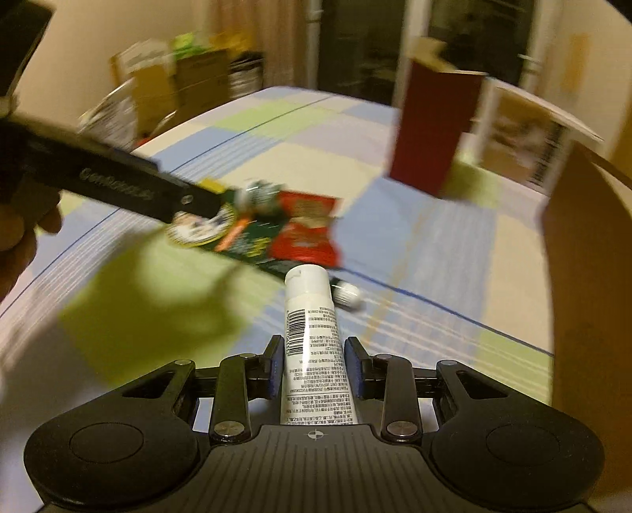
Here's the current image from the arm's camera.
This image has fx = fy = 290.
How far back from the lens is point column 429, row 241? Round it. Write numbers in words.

twenty-five centimetres

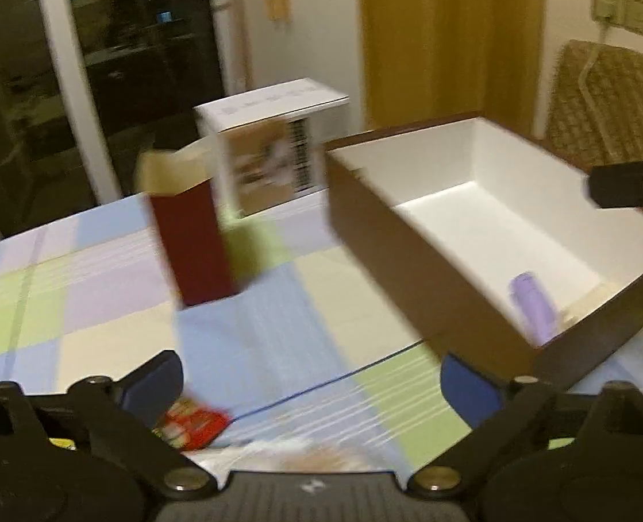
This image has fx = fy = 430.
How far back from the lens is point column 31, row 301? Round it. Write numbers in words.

forty-seven centimetres

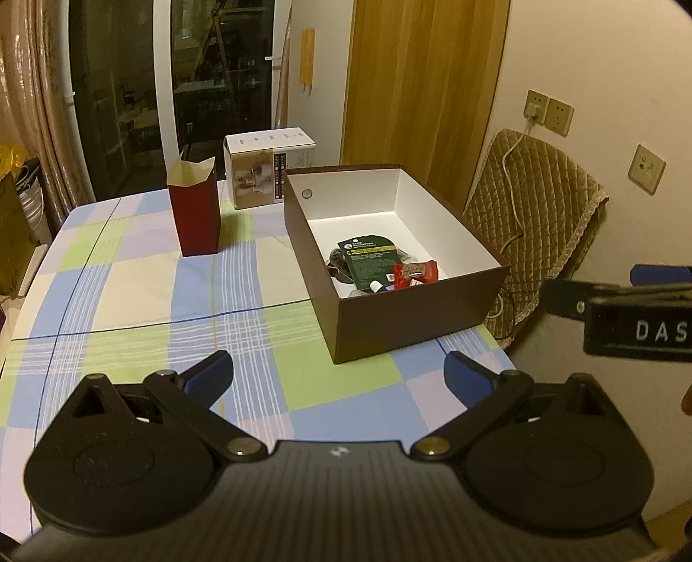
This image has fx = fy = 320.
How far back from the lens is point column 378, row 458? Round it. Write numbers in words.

six centimetres

